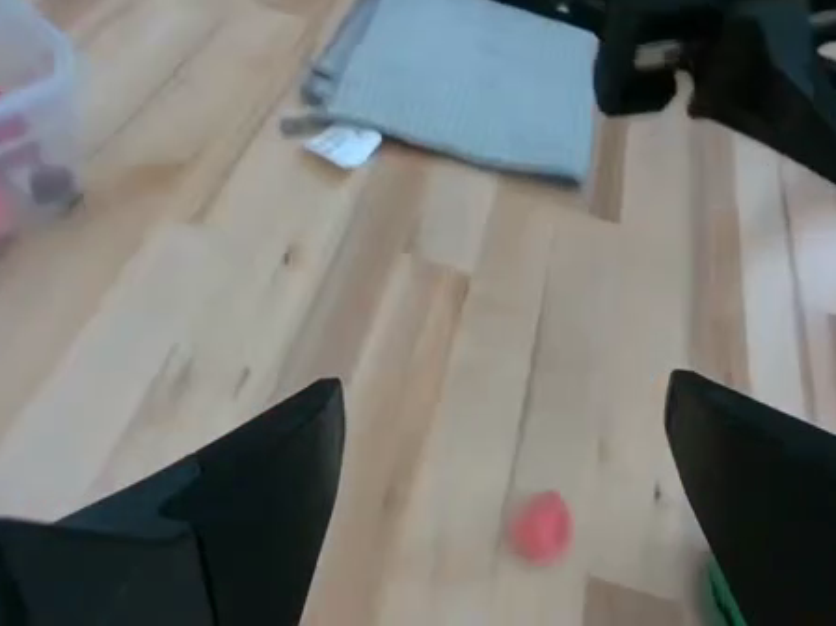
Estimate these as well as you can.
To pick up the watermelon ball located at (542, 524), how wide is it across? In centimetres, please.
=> 3.3
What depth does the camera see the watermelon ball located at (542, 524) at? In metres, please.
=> 0.268
